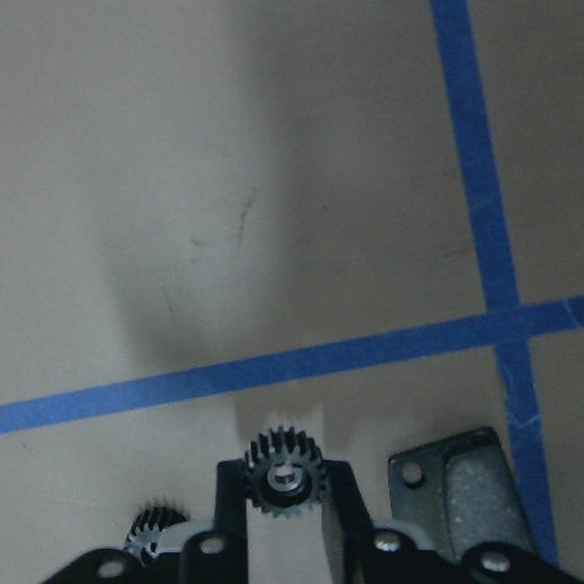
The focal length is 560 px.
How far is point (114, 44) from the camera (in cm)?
16.8
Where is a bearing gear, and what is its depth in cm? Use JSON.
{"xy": [286, 465], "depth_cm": 14.5}
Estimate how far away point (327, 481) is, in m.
0.139
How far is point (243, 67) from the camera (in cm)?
16.6
